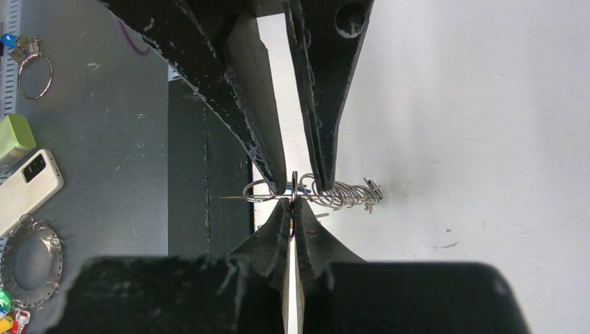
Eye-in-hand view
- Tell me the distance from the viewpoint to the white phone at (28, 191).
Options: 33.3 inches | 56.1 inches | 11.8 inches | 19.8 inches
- 19.8 inches
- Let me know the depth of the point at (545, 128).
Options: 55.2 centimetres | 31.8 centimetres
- 31.8 centimetres
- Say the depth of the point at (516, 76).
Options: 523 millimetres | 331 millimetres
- 331 millimetres
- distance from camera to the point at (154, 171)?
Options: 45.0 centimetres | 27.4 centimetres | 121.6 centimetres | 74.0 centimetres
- 45.0 centimetres
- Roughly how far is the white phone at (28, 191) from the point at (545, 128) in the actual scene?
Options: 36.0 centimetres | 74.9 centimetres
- 74.9 centimetres
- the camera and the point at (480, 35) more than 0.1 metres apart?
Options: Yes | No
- Yes
